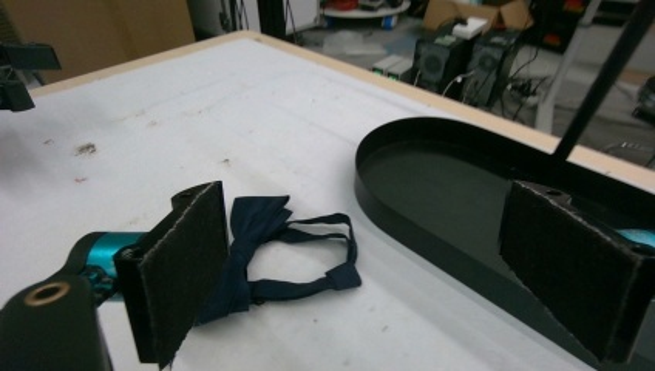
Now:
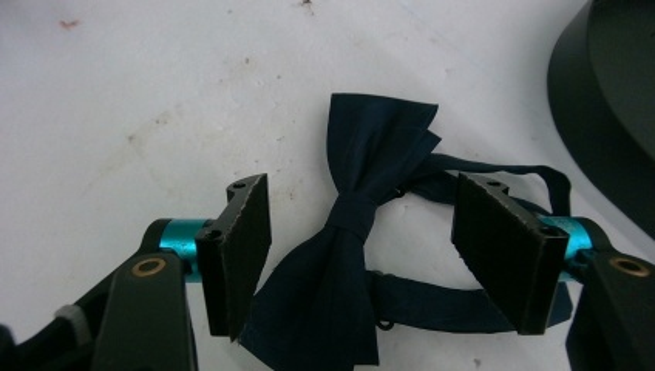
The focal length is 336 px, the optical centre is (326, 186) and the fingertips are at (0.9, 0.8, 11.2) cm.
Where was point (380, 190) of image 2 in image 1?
[257, 235]
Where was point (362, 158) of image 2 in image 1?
[248, 223]
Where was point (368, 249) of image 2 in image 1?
[252, 271]
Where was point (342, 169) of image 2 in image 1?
[237, 227]
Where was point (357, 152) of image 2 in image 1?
[246, 220]
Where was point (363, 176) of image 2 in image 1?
[248, 230]
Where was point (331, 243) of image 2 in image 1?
[230, 262]
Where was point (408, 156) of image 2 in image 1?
[273, 219]
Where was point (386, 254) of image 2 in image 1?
[263, 272]
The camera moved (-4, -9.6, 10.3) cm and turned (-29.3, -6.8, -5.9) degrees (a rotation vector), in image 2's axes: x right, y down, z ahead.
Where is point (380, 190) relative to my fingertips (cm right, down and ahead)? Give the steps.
In image 1: (257, 235)
Lens distortion: small
Without the rotation = (257, 235) rotated by (29.3, 6.8, 5.9) degrees = (300, 52)
Parallax in y = 52 − 190 = -138 px
Pixels from centre = 52 − 186 = -134 px
Depth = (focal length × move down − pixels from centre × move ahead) ÷ parallax = (336 × (-9.6) − (-134) × 10.3) ÷ (-138) = (-3225.6 − (-1380.2)) ÷ (-138) = -1845.4 ÷ (-138) = 13.4 cm
Right of the camera = (x − centre x) × depth ÷ focal length = (380 − 326) × 13.4 ÷ 336 = 2.2 cm
Down from the camera = (y − centre y) × depth ÷ focal length = (190 − 186) × 13.4 ÷ 336 = 0.2 cm
Offset = (right, down, depth) − fingertips = (2.2, 0.2, 13.4) − (0.9, 0.8, 11.2) = (1.3, -0.6, 2.2) cm
Between the fingers? no
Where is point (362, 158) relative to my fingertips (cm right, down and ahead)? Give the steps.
In image 1: (248, 223)
Lens distortion: small
Without the rotation = (248, 223) rotated by (29.3, 6.8, 5.9) degrees = (291, 37)
Parallax in y = 37 − 158 = -121 px
Pixels from centre = 37 − 186 = -149 px
Depth = (focal length × move down − pixels from centre × move ahead) ÷ parallax = (336 × (-9.6) − (-149) × 10.3) ÷ (-121) = (-3225.6 − (-1534.7)) ÷ (-121) = -1690.9 ÷ (-121) = 14.0 cm
Right of the camera = (x − centre x) × depth ÷ focal length = (362 − 326) × 14.0 ÷ 336 = 1.5 cm
Down from the camera = (y − centre y) × depth ÷ focal length = (158 − 186) × 14.0 ÷ 336 = -1.2 cm
Offset = (right, down, depth) − fingertips = (1.5, -1.2, 14.0) − (0.9, 0.8, 11.2) = (0.6, -2.0, 2.8) cm
Between the fingers? no
